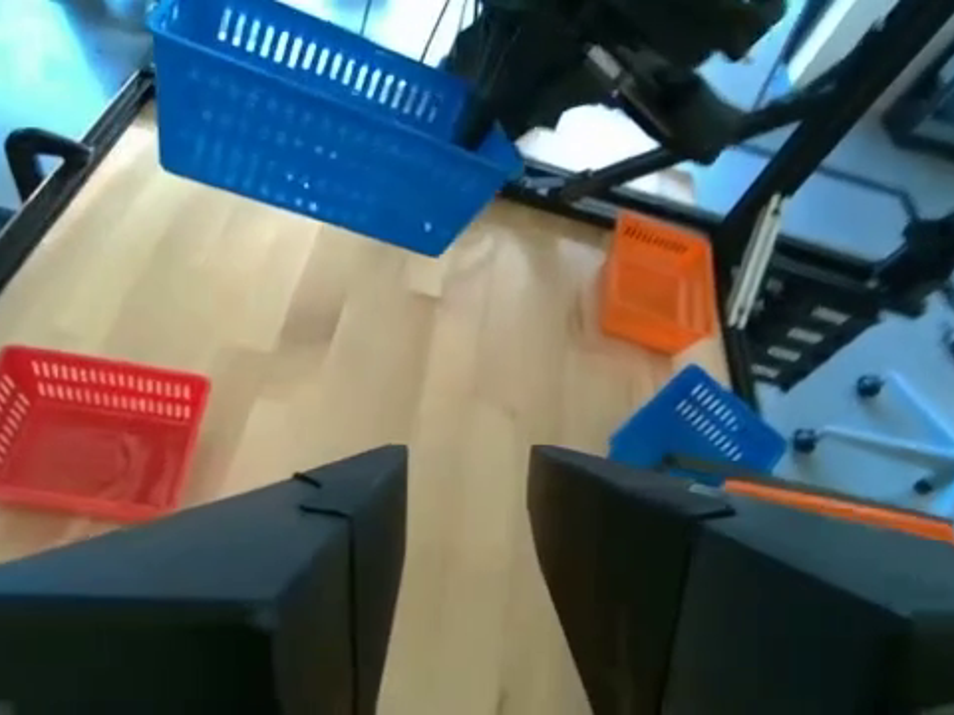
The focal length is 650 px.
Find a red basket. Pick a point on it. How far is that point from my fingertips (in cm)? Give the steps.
Where the fingertips would meet: at (471, 474), depth ≈ 11.0 cm
Red basket: at (74, 439), depth ≈ 50.2 cm
Ahead = object depth - fingertip depth = 50.2 - 11.0 = 39.2 cm
Right of the fingertips ≈ -27.5 cm
Down from the fingertips ≈ 4.2 cm
Distance = √(ahead² + right² + down²) = √(39.2² + (-27.5)² + 4.2²) = 48.1 cm
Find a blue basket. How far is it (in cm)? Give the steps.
Location: (303, 118)
Opposite edges: (156, 65), (506, 178)
Apparent span = √((506 - 156)² + (178 - 65)²) = 368 px
Actual span ≈ 15.9 cm
Distance from the camera = focal length × actual span / apparent span = 650 × 15.9 / 368 = 28.1 cm
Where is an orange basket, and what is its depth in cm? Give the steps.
Location: (656, 290)
Opposite edges: (603, 267), (714, 302)
Apparent span = √((714 - 603)² + (302 - 267)²) = 116 px
Actual span ≈ 12.6 cm
Distance from the camera = focal length × actual span / apparent span = 650 × 12.6 / 116 = 70.6 cm
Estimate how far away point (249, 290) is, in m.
0.647
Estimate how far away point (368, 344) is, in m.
0.641
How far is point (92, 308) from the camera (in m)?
0.587
